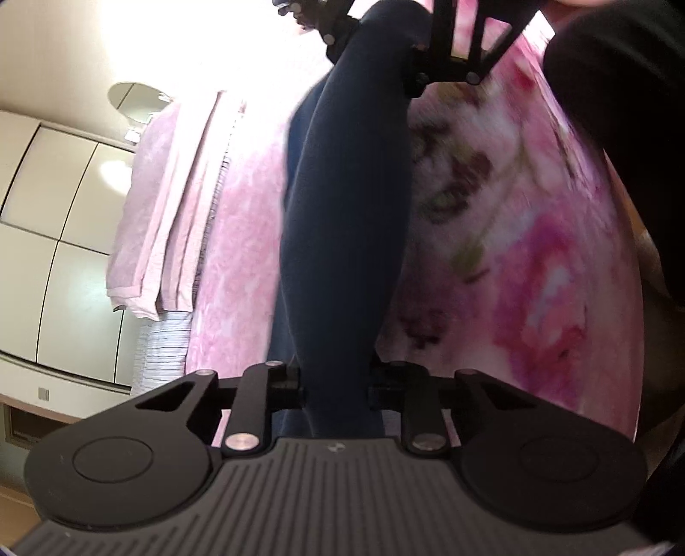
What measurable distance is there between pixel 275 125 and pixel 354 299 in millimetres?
565

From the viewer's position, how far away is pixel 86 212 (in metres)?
1.551

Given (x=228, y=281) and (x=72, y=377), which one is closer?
(x=228, y=281)

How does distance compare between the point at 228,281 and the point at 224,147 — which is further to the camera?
the point at 224,147

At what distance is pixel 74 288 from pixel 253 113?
161.2 centimetres

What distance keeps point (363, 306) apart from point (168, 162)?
2.801 ft

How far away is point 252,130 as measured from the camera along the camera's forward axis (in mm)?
741

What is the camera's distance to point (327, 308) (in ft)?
0.375

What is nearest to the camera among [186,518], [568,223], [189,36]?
[186,518]

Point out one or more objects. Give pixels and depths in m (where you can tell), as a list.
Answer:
- dark navy garment (343, 214): 0.118 m
- pink floral blanket (514, 214)

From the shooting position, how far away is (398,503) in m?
0.044

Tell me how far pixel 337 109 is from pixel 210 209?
77.4 centimetres

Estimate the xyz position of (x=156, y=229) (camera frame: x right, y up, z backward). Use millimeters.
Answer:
(-464, 121, -725)

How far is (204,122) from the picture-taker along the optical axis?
80.5cm

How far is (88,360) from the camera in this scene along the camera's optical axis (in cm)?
145.9

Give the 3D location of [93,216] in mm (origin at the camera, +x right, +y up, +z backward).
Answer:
(-1551, 377, -1576)

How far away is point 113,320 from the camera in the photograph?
1602mm

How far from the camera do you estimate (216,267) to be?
25.88 inches
